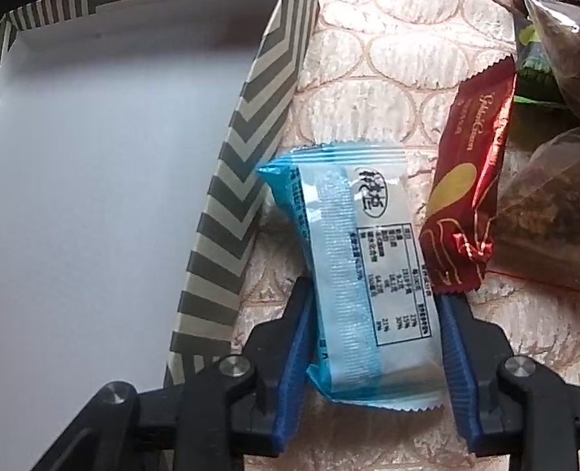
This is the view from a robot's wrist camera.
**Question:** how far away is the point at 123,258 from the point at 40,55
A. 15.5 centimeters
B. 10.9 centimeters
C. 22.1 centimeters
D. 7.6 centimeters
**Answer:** A

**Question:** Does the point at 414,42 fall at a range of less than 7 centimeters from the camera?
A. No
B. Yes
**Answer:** A

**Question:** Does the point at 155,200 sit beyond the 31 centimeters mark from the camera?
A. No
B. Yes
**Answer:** A

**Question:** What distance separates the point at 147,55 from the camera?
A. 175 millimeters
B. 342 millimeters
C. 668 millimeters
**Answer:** A

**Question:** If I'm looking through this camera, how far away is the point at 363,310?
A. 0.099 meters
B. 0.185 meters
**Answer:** A

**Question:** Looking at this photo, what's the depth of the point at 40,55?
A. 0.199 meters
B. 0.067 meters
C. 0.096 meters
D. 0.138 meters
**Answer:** A

